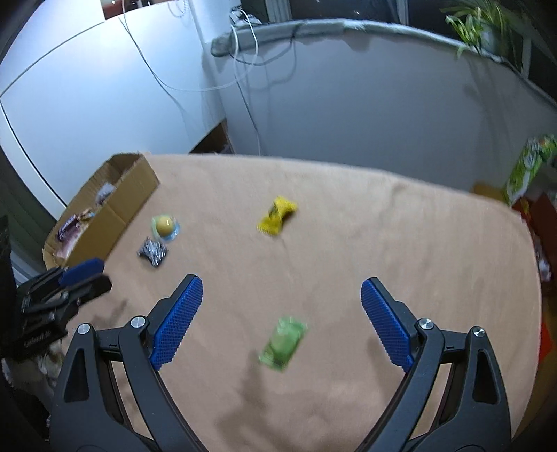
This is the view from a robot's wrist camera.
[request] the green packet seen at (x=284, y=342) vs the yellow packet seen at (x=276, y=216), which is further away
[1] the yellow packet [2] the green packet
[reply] [1] the yellow packet
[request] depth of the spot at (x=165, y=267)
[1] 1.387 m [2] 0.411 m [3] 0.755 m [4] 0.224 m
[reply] [4] 0.224 m
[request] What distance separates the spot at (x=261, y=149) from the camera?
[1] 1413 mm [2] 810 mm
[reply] [2] 810 mm
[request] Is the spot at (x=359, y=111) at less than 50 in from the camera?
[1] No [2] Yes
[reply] [2] Yes
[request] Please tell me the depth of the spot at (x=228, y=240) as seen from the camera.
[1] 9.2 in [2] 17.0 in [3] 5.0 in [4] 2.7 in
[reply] [1] 9.2 in
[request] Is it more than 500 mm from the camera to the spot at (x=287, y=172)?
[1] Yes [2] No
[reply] [2] No
